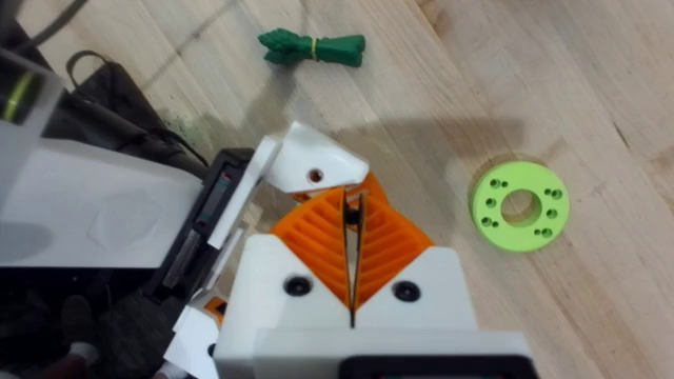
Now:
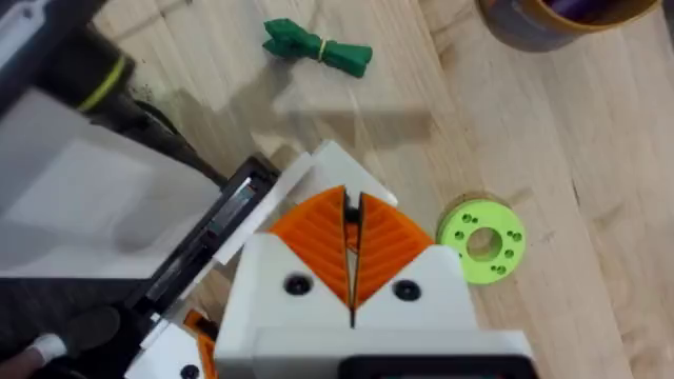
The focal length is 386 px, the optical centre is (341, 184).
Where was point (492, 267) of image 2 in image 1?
[535, 231]
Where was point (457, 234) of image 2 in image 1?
[489, 201]
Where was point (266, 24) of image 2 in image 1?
[260, 38]
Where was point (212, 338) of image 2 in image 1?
hidden
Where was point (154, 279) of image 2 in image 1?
[165, 268]
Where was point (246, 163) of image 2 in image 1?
[219, 155]
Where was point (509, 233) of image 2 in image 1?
[547, 191]
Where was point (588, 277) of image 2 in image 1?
[659, 226]
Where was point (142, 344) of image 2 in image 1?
[174, 329]
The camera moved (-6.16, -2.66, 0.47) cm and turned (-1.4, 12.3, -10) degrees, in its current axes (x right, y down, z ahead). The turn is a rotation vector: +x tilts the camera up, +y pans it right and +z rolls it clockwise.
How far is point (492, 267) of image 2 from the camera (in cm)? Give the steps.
Same point in image 1: (535, 231)
Lens distortion: small
Corrected for the turn = (535, 231) rotated by (1.4, -12.3, 10) degrees = (431, 242)
Disparity in x = 431 - 492 = -61 px
Pixels from centre = 431 - 341 = 90 px
Depth = (focal length * move right - pixels from centre * move ahead) / disparity = (386 * (-6.16) - 90 * 0.47) / (-61) = (-2377.76 - 42.3) / (-61) = -2420.06 / (-61) = 39.7 cm
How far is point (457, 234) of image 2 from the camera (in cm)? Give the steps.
Same point in image 1: (489, 201)
Lens distortion: small
Corrected for the turn = (489, 201) rotated by (1.4, -12.3, 10) degrees = (396, 208)
Disparity in x = 396 - 457 = -61 px
Pixels from centre = 396 - 341 = 55 px
Depth = (focal length * move right - pixels from centre * move ahead) / disparity = (386 * (-6.16) - 55 * 0.47) / (-61) = (-2377.76 - 25.85) / (-61) = -2403.61 / (-61) = 39.4 cm
